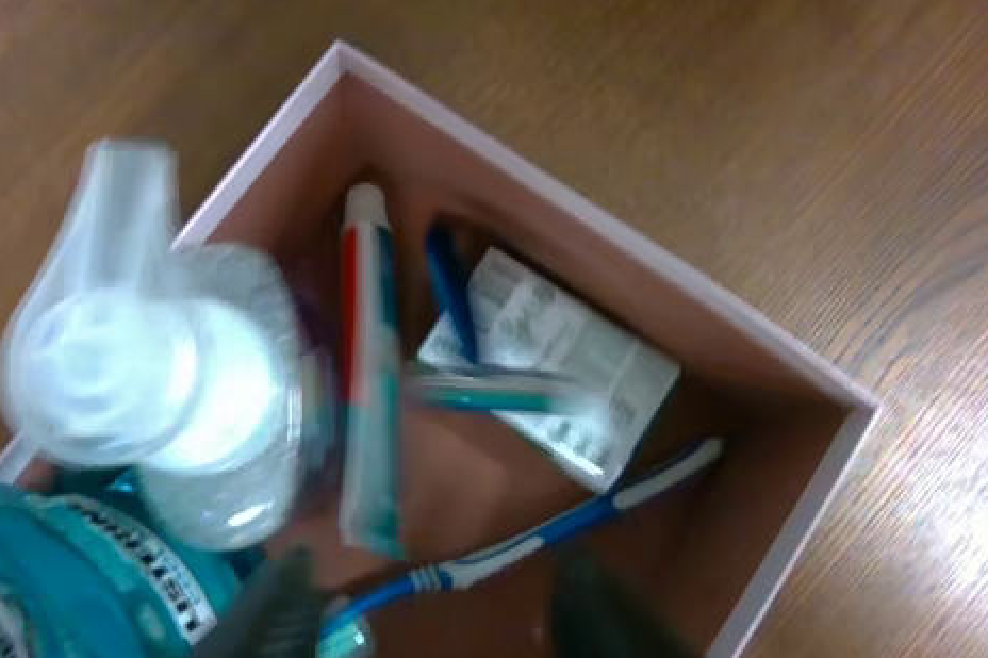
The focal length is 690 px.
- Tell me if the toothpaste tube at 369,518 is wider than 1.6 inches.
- nope
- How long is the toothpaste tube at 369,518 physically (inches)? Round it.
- approx. 6 inches
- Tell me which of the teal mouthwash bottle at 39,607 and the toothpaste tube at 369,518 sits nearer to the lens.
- the teal mouthwash bottle
